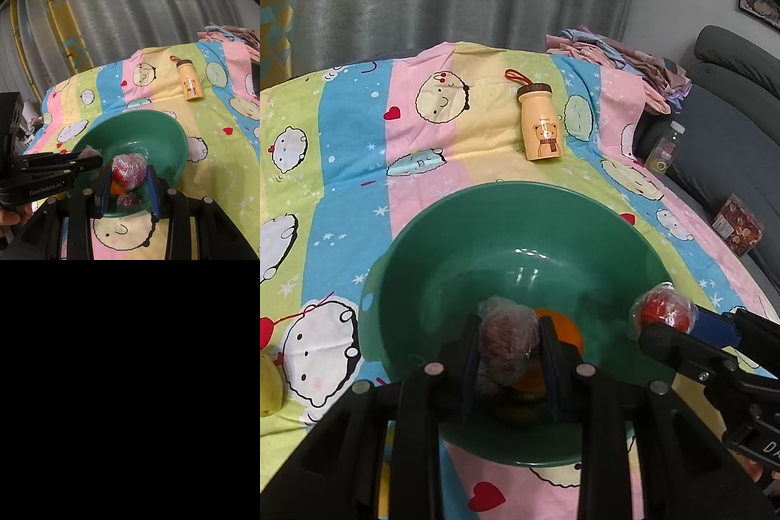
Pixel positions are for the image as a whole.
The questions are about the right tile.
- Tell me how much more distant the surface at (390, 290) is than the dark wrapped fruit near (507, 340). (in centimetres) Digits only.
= 2.8
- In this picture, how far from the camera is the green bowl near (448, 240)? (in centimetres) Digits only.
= 19.5
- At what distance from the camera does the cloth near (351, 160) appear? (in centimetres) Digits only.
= 30.8
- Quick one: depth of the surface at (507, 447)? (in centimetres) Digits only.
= 9.6
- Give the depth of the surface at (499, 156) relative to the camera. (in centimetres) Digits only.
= 40.6
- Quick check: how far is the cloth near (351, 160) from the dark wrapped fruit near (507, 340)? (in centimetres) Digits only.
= 39.1
